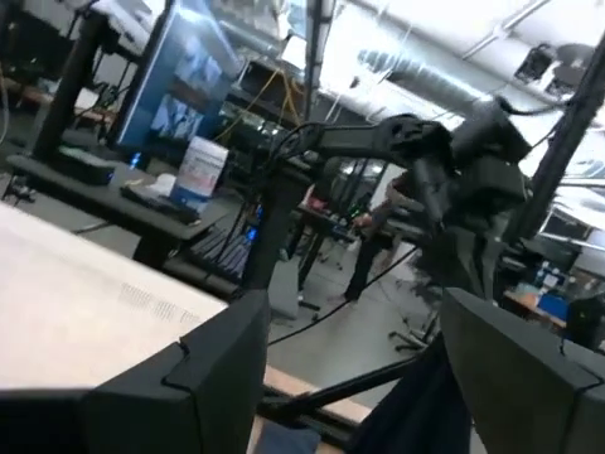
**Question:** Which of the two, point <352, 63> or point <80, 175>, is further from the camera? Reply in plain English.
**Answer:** It's point <352, 63>.

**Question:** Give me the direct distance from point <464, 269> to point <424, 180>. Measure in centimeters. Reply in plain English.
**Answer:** My estimate is 12 centimetres.

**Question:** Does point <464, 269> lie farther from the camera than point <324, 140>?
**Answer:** no

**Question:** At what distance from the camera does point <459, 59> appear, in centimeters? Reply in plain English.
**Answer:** That's 456 centimetres.

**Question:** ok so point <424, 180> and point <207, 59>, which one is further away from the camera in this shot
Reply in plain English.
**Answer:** Probably point <207, 59>.

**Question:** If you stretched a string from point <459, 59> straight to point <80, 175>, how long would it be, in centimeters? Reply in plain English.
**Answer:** Roughly 458 centimetres.

